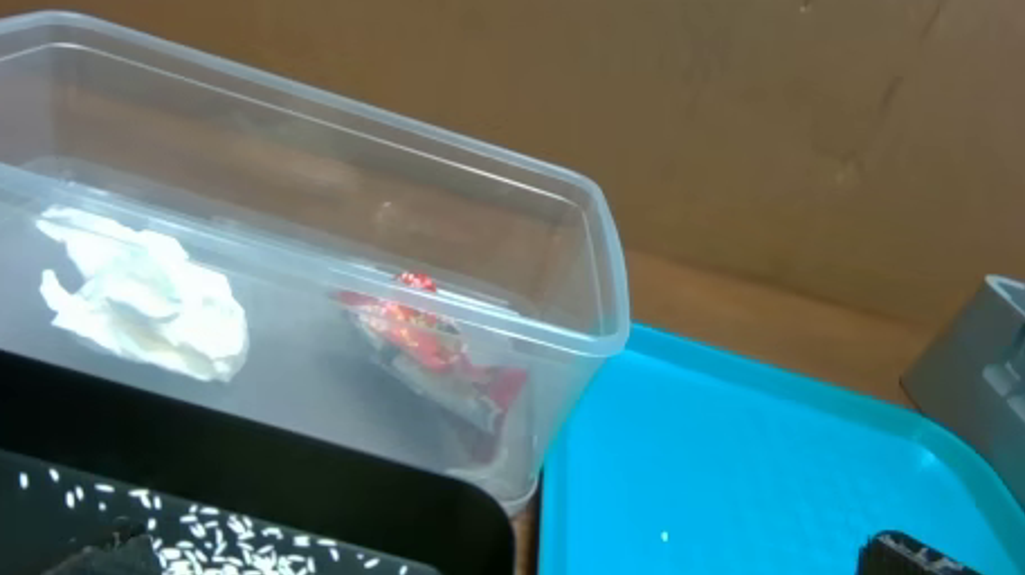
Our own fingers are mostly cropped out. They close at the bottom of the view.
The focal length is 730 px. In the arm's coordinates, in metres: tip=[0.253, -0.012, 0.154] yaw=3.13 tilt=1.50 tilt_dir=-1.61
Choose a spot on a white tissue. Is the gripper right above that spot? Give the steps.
White tissue: at (156, 311)
Going straight down, the gripper lands: below the image
Gap right in the image ≈ -0.106 m
Gap up in the image ≈ 0.172 m
Image right, in the arm's axes = (cos(yaw), sin(yaw)) = (cos(3.13), sin(3.13)) = (-1.000, 0.012)
Image up, in the arm's axes = (-sin(yaw), cos(yaw)) = (-0.012, -1.000)
Move = gap right · image right + gap up · image up = -0.106 · (-1.000, 0.012) + 0.172 · (-0.012, -1.000) = (0.104, -0.173) m
New position = tip + move = (0.253, -0.012) + (0.104, -0.173) = (0.357, -0.185) m
Distance to move = √(0.104² + (-0.173)²) = 0.202 m
Lined up (within 0.02 m)? 0.202 ≥ 0.02, so no
